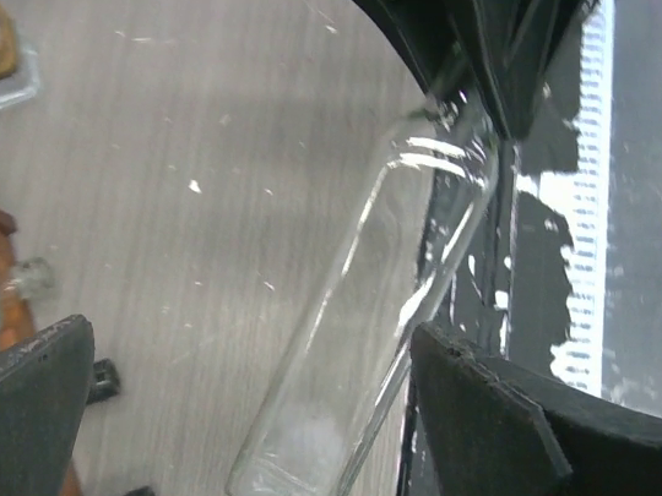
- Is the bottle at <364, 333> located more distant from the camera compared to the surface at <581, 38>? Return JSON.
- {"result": false}
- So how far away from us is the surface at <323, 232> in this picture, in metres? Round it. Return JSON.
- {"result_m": 0.43}
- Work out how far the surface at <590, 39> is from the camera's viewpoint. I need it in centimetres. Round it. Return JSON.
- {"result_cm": 47}
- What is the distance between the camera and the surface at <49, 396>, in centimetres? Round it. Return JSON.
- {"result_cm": 11}
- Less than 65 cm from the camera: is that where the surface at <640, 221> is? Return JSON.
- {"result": true}
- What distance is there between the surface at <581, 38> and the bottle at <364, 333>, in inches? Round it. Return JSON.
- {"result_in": 15}
